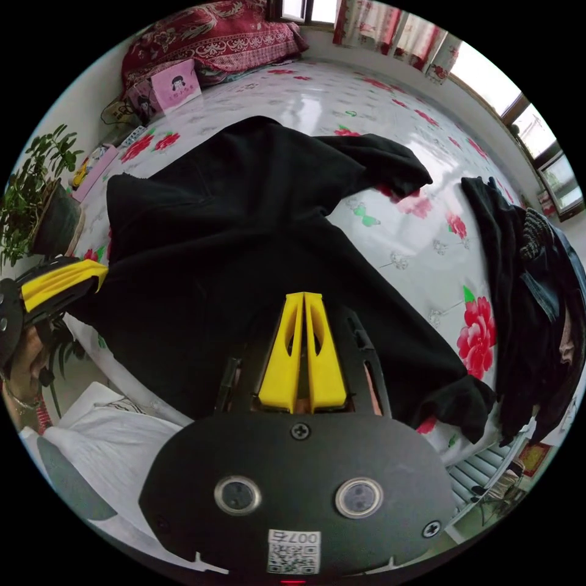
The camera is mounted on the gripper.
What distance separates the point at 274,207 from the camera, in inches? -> 8.7 in.
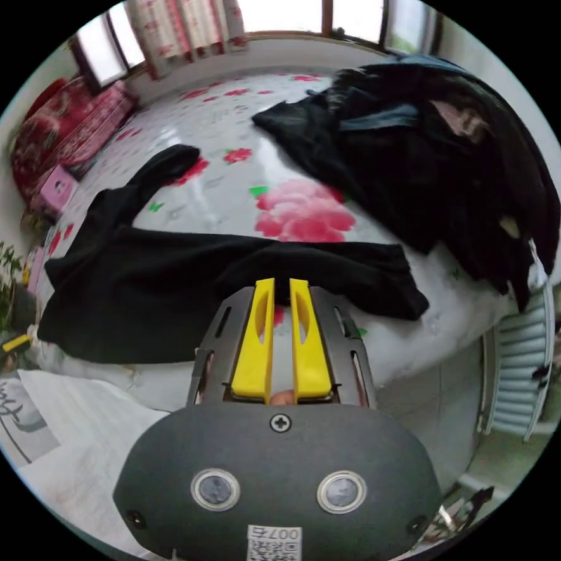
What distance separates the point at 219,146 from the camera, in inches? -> 18.7 in.
